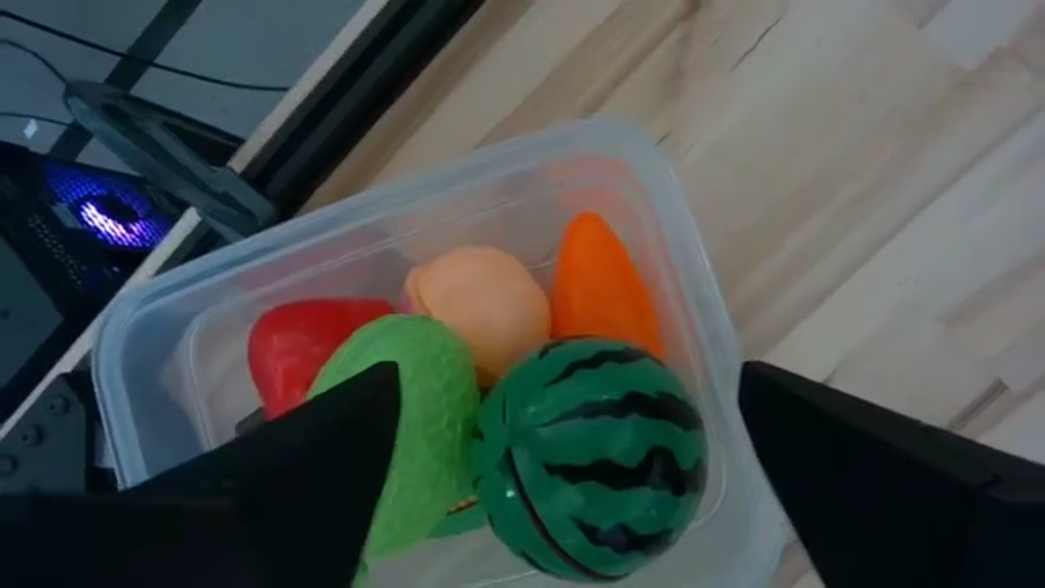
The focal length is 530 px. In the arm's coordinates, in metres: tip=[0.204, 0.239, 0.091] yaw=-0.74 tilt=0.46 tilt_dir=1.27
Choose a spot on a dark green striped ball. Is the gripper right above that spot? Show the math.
Dark green striped ball: at (596, 458)
Spot straight below the gripper: (581, 385)
Gap right in the image ≈ 0.004 m
Gap up in the image ≈ -0.016 m
Image right, in the arm's axes = (cos(yaw), sin(yaw)) = (cos(-0.74), sin(-0.74)) = (0.738, -0.674)
Image up, in the arm's axes = (-sin(yaw), cos(yaw)) = (0.674, 0.738)
Move = gap right × image right + gap up × image up = 0.004 × (0.738, -0.674) + (-0.016) × (0.674, 0.738) = (-0.008, -0.015) m
Goal = tip + move = (0.204, 0.239) + (-0.008, -0.015) = (0.196, 0.224) m
Distance to move = √((-0.008)² + (-0.015)²) = 0.017 m
Lined up (within 0.02 m)? 0.017 < 0.02, so yes
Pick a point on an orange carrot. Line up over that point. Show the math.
Orange carrot: at (603, 286)
Spot straight below the gripper: (581, 385)
Gap right in the image ≈ 0.002 m
Gap up in the image ≈ 0.028 m
Image right, in the arm's axes = (cos(yaw), sin(yaw)) = (cos(-0.74), sin(-0.74)) = (0.738, -0.674)
Image up, in the arm's axes = (-sin(yaw), cos(yaw)) = (0.674, 0.738)
Move = gap right × image right + gap up × image up = 0.002 × (0.738, -0.674) + 0.028 × (0.674, 0.738) = (0.020, 0.019) m
Goal = tip + move = (0.204, 0.239) + (0.020, 0.019) = (0.224, 0.258) m
Distance to move = √(0.020² + 0.019²) = 0.028 m
Lined up before moving (within 0.02 m)? 0.028 ≥ 0.02, so no
